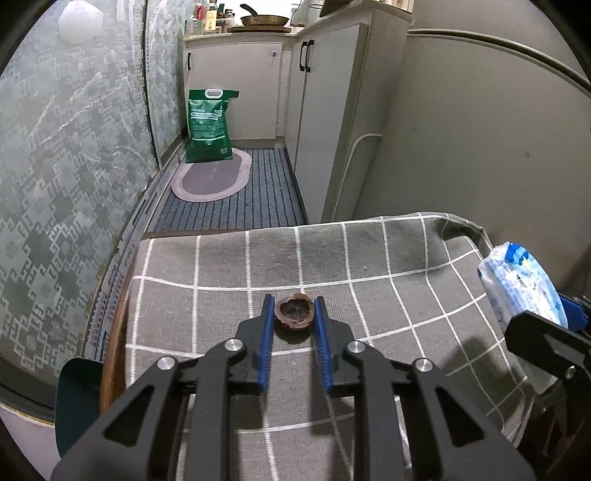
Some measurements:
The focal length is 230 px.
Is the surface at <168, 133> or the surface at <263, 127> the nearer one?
the surface at <168, 133>
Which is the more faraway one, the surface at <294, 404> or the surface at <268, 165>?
the surface at <268, 165>
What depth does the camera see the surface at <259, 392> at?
2.6 inches
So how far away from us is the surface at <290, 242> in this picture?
5.7 inches
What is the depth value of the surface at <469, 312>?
4.9 inches
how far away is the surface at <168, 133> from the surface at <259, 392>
49.6 inches
